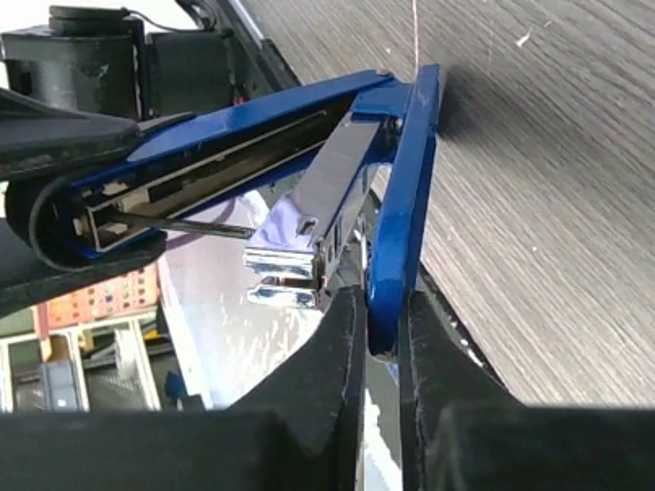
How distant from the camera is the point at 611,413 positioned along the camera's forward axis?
0.033m

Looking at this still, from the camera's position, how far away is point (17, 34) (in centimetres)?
39.4

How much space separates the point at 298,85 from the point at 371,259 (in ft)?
0.952

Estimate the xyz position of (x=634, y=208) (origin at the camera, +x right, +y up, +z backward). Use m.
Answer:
(0.089, 0.011, -0.176)

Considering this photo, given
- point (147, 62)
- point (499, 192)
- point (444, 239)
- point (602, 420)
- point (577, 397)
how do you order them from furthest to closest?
1. point (147, 62)
2. point (444, 239)
3. point (499, 192)
4. point (577, 397)
5. point (602, 420)

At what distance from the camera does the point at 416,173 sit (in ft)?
0.499

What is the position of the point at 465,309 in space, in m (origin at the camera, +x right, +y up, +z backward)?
(0.058, -0.027, -0.263)

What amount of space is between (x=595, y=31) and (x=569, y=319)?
93 mm

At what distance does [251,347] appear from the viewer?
0.569 meters

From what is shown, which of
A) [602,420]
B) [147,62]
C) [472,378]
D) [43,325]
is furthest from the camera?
[43,325]

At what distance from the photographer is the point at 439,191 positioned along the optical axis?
27.0cm

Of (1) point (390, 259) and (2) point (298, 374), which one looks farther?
(1) point (390, 259)

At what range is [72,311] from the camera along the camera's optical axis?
95.6 cm

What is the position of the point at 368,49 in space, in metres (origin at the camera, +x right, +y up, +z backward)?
(0.020, 0.096, -0.309)

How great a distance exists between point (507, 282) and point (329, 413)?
17.2 cm

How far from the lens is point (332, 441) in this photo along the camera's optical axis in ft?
0.211

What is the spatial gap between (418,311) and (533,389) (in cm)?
12.8

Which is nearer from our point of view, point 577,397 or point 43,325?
point 577,397

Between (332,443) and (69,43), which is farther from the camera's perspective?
(69,43)

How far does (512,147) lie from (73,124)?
14.1 centimetres

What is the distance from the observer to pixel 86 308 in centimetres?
96.0

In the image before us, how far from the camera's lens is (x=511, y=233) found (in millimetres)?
229

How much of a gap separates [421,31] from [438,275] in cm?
10.5
